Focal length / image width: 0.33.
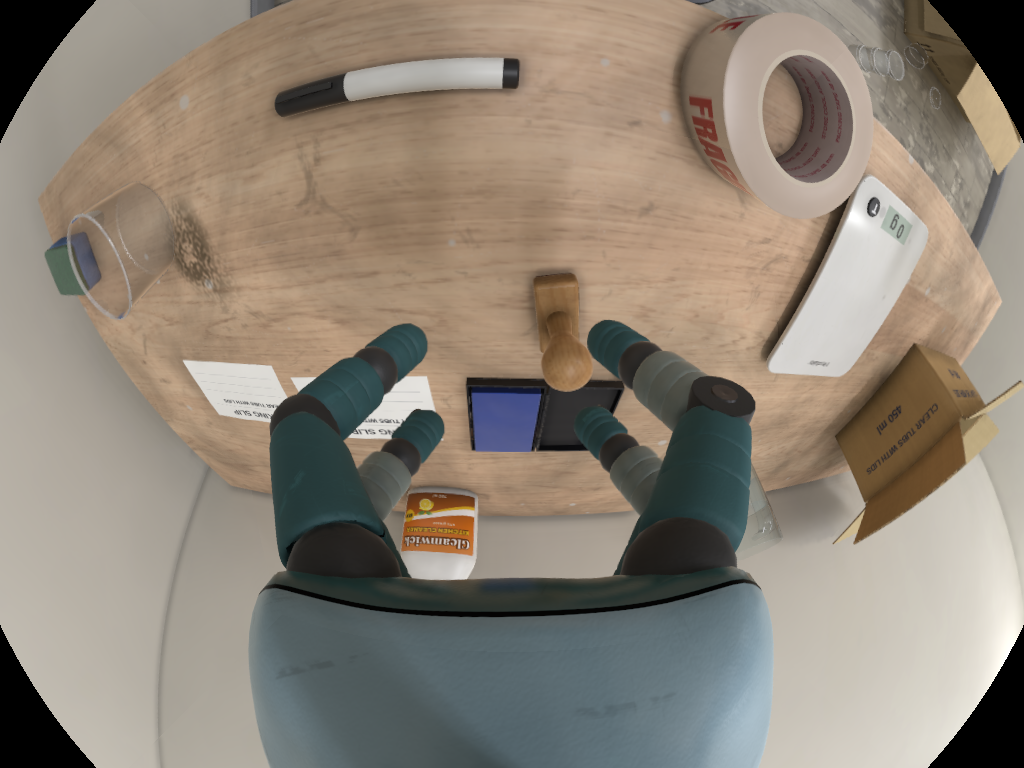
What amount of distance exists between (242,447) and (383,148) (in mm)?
484

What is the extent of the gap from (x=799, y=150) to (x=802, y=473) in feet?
2.33

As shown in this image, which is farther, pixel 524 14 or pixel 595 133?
pixel 595 133

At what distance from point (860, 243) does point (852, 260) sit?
0.059 ft

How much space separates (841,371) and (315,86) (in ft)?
1.79

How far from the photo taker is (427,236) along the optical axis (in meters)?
0.20

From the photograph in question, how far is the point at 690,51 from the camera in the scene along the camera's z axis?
0.10 meters

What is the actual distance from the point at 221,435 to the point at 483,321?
18.03 inches

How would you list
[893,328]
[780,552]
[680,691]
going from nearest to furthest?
[680,691] < [893,328] < [780,552]

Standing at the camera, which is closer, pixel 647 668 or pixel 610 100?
pixel 647 668

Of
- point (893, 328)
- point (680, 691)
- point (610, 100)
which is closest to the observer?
point (680, 691)

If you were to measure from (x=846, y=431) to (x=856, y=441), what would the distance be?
0.03 meters

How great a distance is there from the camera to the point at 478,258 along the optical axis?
0.22 meters

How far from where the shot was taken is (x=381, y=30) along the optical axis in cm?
10.0

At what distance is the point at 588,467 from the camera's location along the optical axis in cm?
43.3

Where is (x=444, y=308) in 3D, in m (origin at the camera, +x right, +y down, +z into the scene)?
(-0.050, -0.056, 0.245)

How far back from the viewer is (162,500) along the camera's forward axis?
0.39 meters

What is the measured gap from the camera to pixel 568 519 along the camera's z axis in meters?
0.57

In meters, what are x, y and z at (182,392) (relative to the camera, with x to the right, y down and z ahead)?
(-0.448, 0.012, 0.309)

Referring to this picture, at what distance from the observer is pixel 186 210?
0.15 m

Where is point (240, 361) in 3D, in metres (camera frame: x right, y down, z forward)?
(-0.282, -0.023, 0.275)

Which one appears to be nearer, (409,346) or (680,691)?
(680,691)

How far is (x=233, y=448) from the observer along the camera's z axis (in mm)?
410
